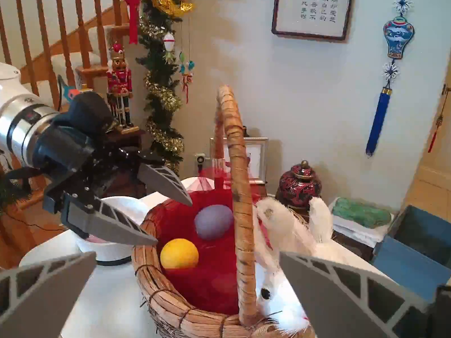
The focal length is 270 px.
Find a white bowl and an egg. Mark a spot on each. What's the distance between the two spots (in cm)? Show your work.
White bowl: at (111, 252), depth ≈ 42.6 cm
Egg: at (179, 254), depth ≈ 28.7 cm
Difference in the image plane ≈ 11.6 cm
Depth difference = 42.6 - 28.7 = 13.9 cm
Distance = √(difference in the image plane² + depth difference²) = √(11.6² + 13.9²) = 18.1 cm
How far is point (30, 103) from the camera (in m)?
0.306
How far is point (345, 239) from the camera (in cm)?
126.8
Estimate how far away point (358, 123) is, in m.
1.298
